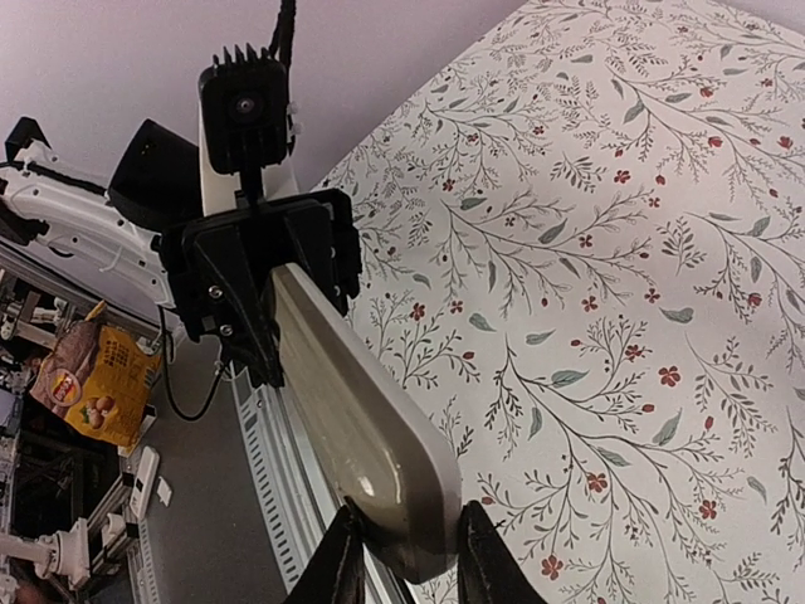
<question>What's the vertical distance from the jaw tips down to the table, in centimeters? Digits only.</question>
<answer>24.6</answer>
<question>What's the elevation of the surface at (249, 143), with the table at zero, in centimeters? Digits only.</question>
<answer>27.9</answer>
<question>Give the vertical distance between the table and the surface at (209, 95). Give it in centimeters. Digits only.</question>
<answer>30.7</answer>
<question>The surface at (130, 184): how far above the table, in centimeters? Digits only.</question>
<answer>30.1</answer>
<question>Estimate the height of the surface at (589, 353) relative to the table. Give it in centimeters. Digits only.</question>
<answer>0.0</answer>
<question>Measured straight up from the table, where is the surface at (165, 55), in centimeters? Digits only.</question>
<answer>32.4</answer>
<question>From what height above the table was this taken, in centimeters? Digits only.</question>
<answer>33.5</answer>
